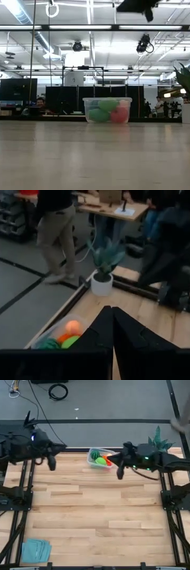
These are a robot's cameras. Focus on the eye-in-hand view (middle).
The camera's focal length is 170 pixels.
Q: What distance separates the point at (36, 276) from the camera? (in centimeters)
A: around 233.7 centimeters
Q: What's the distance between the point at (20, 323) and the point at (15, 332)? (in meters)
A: around 0.104 meters
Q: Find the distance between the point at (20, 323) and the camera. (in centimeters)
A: around 168.2 centimeters
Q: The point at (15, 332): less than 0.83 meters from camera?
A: no
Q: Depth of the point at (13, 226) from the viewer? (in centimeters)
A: around 303.5 centimeters
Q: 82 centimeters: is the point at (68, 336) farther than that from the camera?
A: no
